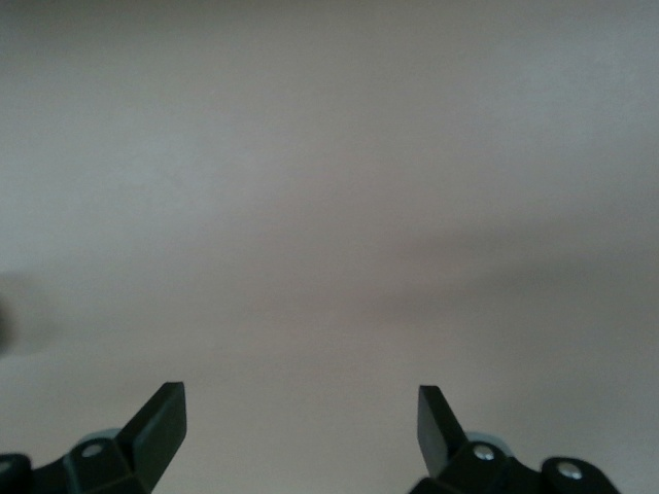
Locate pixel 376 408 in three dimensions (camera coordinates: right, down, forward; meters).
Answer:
(0.063, 0.226, 0.563)

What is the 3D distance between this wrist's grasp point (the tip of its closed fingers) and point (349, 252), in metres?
0.37

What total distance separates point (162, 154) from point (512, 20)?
1.549 feet

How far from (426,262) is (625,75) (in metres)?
0.33

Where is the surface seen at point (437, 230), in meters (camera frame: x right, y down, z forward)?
(0.137, -0.024, 0.522)

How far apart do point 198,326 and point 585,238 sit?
53.3 cm

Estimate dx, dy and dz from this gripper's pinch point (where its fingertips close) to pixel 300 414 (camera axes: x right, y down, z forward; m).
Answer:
(-0.035, 0.178, 0.406)

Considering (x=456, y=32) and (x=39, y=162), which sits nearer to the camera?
(x=456, y=32)

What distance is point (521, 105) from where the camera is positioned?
49.6cm

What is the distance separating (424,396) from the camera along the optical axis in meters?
0.14

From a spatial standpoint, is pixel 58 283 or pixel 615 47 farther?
pixel 58 283

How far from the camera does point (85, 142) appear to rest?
0.52 m

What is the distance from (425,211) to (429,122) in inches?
4.41

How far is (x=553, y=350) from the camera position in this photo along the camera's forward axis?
53.8 centimetres

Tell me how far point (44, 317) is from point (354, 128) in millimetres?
509

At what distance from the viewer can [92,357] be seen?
569mm

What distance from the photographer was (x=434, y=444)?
0.413ft

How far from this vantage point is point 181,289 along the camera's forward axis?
549 millimetres

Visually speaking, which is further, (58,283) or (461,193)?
(58,283)

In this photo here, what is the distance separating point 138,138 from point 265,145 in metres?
0.17

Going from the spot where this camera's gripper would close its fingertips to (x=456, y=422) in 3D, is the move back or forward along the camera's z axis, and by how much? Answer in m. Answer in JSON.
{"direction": "back", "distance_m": 0.045}

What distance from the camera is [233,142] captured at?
1.695ft

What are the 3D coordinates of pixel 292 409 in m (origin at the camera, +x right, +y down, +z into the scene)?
(-0.056, 0.230, 0.569)

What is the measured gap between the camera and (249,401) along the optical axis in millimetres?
570

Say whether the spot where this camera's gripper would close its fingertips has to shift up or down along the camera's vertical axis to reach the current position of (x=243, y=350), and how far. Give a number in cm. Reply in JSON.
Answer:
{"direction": "down", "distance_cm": 8.3}
